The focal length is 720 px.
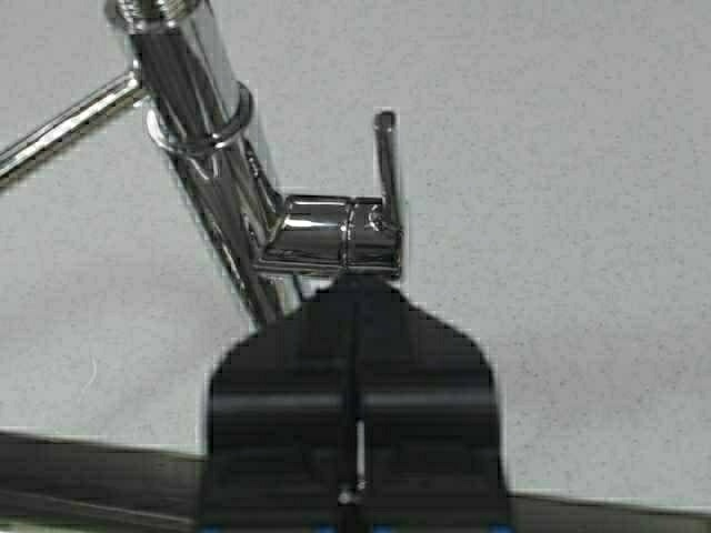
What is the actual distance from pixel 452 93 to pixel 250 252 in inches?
7.11

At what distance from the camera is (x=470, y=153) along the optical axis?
1.003 feet

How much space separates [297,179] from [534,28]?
0.138 meters

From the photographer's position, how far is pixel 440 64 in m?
0.335

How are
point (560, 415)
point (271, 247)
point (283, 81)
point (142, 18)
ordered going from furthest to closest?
point (283, 81) → point (560, 415) → point (271, 247) → point (142, 18)

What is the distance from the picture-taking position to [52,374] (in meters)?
0.272

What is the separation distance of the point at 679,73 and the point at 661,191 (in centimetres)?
6.7

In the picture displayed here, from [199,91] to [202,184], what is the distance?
2.3 cm

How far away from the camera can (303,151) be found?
1.030ft

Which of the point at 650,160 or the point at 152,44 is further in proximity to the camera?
the point at 650,160

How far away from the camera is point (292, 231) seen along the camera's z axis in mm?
167

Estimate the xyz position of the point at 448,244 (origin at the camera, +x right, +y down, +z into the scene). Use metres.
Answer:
(0.024, -0.002, 0.283)

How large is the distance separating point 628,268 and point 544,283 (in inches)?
1.26

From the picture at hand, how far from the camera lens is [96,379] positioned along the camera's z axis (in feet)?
0.882

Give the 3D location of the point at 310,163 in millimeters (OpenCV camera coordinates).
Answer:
(-33, -37, 310)

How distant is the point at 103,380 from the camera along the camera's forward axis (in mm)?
268

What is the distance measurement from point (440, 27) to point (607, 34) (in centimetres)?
7.9

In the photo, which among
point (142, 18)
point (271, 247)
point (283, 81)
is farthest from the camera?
point (283, 81)

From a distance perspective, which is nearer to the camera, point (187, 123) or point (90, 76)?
point (187, 123)

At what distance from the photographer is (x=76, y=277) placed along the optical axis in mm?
293

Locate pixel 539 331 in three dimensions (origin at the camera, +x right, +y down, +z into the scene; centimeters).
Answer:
(5.6, 3.0, 26.0)

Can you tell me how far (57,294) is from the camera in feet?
0.951

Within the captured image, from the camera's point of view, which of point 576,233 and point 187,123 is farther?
point 576,233
